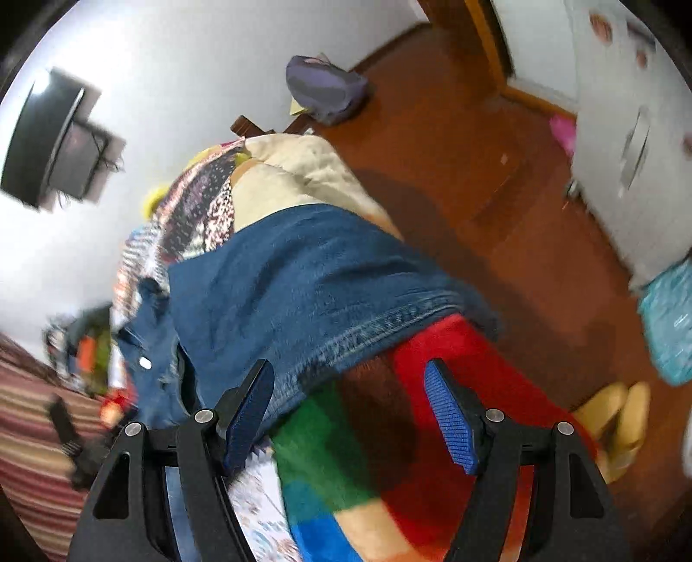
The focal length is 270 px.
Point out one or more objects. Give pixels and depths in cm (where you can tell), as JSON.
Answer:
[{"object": "white cabinet", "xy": [636, 129]}, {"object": "wooden floor", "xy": [497, 182], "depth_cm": 68.6}, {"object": "colourful blanket", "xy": [355, 440], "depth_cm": 11.1}, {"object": "TV", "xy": [47, 138]}, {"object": "purple bag", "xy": [322, 88], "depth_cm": 106.4}]

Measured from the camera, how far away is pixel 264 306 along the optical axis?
172 mm

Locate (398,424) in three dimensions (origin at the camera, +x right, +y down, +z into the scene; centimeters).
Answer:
(2.3, 6.2, 11.1)

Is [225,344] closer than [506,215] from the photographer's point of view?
Yes

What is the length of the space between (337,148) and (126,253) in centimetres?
102.3

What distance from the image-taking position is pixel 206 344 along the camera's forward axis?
0.189 m

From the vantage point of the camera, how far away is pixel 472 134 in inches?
30.23

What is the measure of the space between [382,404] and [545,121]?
1.068 metres

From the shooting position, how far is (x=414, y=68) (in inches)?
41.02

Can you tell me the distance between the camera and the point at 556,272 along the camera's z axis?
0.538 metres

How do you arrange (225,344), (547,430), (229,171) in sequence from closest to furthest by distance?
(547,430) < (225,344) < (229,171)

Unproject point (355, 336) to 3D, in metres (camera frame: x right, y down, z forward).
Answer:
(0.004, 0.023, 0.134)

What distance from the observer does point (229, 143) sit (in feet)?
2.183

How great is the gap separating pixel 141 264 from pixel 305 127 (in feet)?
4.092

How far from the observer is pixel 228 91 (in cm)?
103.1

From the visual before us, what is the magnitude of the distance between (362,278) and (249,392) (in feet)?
0.316

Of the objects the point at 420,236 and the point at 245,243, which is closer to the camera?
the point at 245,243

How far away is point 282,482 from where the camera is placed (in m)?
0.133
